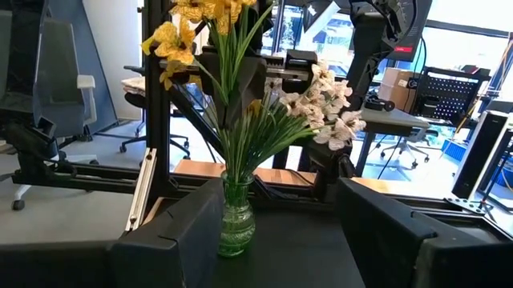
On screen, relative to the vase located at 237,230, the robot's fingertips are higher.
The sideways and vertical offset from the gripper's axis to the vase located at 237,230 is 46 mm left and 201 mm down.
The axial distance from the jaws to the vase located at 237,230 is 220 mm.
